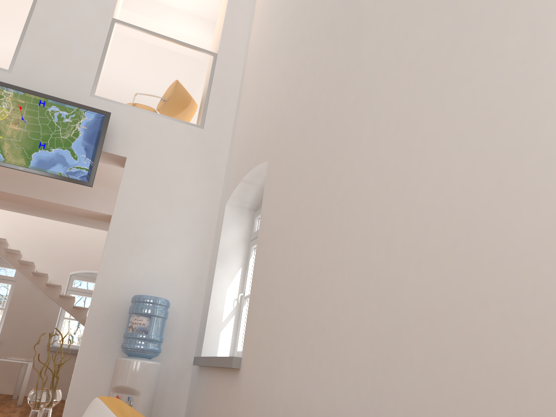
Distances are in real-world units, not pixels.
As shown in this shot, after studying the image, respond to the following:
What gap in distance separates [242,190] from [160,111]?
1.51 m

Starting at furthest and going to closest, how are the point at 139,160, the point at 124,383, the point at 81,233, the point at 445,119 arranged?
the point at 81,233 > the point at 139,160 > the point at 124,383 > the point at 445,119

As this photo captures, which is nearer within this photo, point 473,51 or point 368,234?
point 473,51

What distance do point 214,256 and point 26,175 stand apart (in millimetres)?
3776

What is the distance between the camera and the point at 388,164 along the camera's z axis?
2244 millimetres

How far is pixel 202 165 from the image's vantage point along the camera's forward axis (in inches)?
222

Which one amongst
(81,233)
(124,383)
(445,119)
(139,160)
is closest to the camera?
(445,119)

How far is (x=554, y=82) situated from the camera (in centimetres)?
145

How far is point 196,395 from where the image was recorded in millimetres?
4559

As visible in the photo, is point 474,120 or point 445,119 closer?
point 474,120

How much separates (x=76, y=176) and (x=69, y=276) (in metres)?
6.82

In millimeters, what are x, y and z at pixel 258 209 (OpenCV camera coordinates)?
(-219, 9, 5315)

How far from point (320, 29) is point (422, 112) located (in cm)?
184

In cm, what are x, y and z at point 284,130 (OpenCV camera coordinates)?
(5, -63, 389)

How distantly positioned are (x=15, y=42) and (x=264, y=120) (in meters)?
2.97

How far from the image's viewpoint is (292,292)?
296cm

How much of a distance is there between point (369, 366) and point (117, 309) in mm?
3507

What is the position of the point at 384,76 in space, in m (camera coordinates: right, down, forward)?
(0.55, -0.68, 2.48)

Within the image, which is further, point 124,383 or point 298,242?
point 124,383

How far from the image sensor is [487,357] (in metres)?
1.45

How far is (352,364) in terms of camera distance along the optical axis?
214cm

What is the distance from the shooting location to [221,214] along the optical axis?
5.37 metres

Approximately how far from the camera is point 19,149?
4.83 metres
